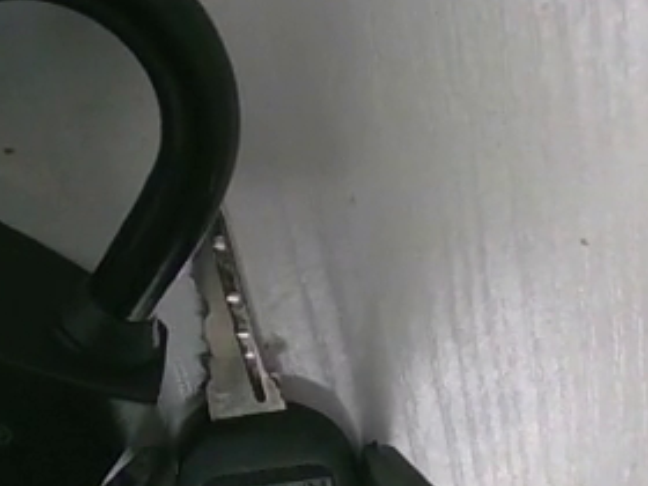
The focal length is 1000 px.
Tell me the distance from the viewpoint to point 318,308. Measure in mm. 129 mm
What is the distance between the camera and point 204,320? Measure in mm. 128 mm
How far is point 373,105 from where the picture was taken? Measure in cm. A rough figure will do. 11 cm
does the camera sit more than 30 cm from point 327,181 No
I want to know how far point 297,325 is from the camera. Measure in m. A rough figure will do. 0.13 m
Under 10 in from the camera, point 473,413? Yes
